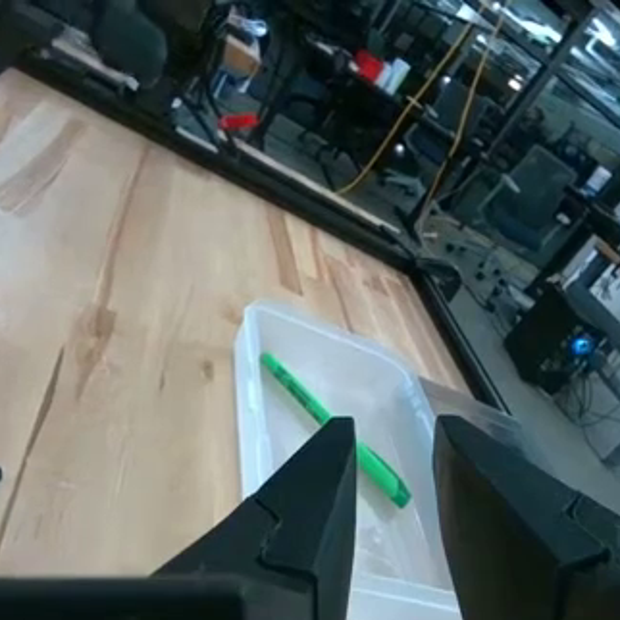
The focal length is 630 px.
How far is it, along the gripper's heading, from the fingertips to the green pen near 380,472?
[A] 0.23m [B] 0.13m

A

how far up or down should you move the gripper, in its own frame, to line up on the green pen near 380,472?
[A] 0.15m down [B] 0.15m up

A

